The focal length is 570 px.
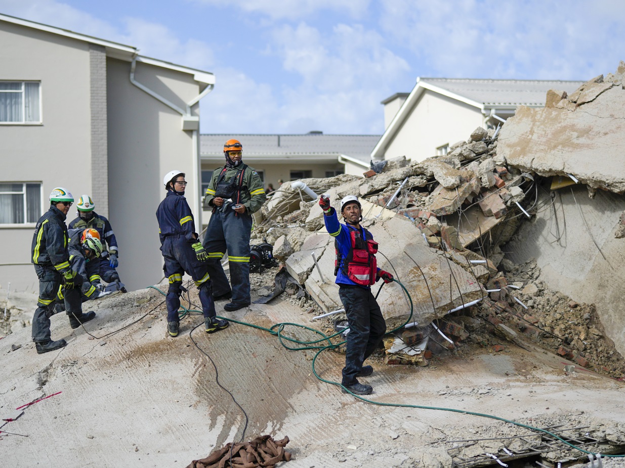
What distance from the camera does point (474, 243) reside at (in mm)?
8431

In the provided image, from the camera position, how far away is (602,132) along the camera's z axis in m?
7.57

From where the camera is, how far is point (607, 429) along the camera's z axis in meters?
4.52

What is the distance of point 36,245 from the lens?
6.84 m

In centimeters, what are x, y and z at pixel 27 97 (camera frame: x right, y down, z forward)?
(-720, -346, 1451)

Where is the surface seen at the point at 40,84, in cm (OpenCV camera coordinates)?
(-687, -378, 1449)

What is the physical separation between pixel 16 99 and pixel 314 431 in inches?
517

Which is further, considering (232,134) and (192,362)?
(232,134)

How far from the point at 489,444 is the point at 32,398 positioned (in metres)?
4.66

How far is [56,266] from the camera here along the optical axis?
679 cm

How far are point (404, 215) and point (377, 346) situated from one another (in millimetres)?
2354

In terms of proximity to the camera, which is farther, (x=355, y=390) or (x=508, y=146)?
(x=508, y=146)

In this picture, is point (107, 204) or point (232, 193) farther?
point (107, 204)

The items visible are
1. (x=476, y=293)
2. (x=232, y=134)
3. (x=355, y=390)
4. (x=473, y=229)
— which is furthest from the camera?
(x=232, y=134)

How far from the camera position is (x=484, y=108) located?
44.7ft

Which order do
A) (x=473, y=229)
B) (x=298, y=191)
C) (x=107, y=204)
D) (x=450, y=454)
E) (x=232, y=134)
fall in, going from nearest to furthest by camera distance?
(x=450, y=454) < (x=473, y=229) < (x=298, y=191) < (x=107, y=204) < (x=232, y=134)

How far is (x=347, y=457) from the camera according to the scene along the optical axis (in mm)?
4490

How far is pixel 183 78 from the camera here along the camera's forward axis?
603 inches

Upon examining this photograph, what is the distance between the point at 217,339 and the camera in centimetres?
674

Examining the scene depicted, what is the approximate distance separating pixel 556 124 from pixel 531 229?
1.62 meters

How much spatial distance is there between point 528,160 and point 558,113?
3.01ft

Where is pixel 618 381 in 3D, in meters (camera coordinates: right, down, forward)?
(3.37, 1.63, 6.15)

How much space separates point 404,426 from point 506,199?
4503mm
